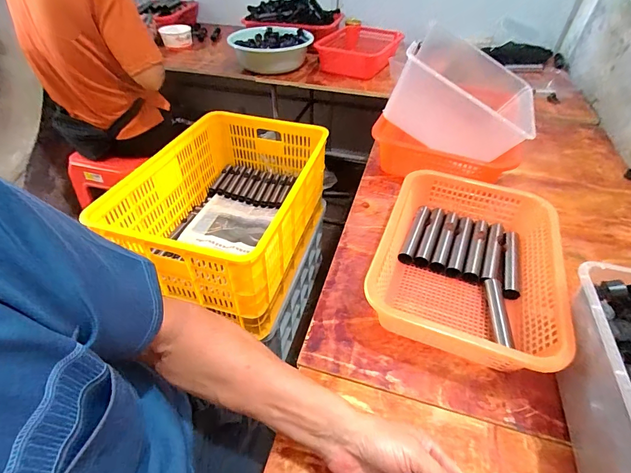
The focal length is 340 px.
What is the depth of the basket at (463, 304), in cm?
54.1
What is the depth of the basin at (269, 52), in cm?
132.0
